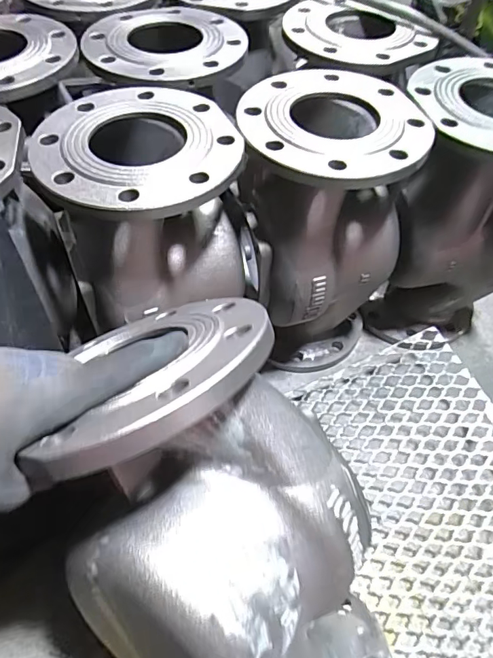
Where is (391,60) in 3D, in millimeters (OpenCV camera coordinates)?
(188, -347, 620)

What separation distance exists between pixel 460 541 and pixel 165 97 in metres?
0.63

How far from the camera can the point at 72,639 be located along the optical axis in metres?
0.54

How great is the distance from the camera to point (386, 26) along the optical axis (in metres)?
0.66

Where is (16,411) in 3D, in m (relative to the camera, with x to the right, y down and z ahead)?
(-0.123, 0.044, 0.256)

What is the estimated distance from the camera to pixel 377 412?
67.7 centimetres

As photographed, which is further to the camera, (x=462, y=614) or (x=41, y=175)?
(x=462, y=614)

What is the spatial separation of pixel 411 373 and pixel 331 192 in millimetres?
312

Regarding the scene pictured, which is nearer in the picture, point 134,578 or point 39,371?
point 39,371

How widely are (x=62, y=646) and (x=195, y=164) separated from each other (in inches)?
21.42

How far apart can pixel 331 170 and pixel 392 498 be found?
0.42 meters

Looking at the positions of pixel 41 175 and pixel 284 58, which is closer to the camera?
pixel 41 175

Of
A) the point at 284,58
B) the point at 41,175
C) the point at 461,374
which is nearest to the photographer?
the point at 41,175

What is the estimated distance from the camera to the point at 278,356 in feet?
2.42

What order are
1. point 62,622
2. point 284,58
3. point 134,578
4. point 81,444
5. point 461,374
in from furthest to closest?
point 284,58 > point 461,374 > point 62,622 > point 134,578 > point 81,444

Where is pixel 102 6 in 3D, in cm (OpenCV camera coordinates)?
(-21.1, -47.1, 69.9)

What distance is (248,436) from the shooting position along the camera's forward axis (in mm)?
337

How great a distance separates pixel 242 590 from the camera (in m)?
0.30

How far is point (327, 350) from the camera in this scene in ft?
2.49

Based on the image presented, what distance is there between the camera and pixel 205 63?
59.3 centimetres

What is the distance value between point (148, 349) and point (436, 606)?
496 mm

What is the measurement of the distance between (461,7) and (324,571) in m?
1.34

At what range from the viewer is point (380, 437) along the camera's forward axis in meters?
0.66
